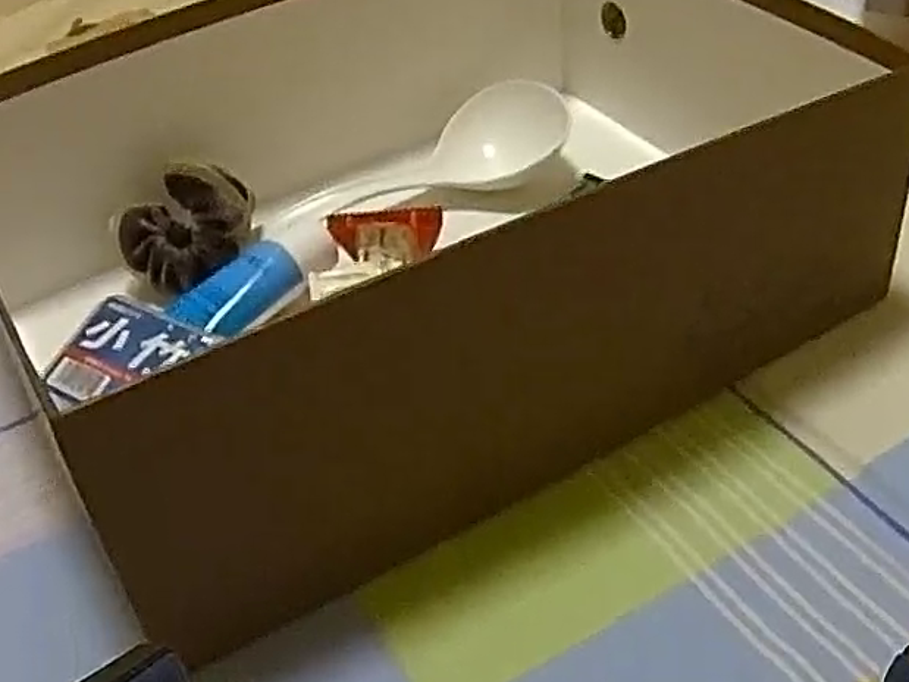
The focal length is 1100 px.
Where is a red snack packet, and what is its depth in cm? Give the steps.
Pixel: (369, 231)
Edge pixels: (335, 241), (439, 232)
Size in pixels = sqrt((439 - 335)**2 + (241 - 232)**2) = 104 px
Actual size ~ 4.7 cm
Depth = focal length * actual size / size in pixels = 1100 * 4.7 / 104 = 49.7 cm
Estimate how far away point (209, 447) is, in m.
0.29
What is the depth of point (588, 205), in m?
0.33
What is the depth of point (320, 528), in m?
0.34
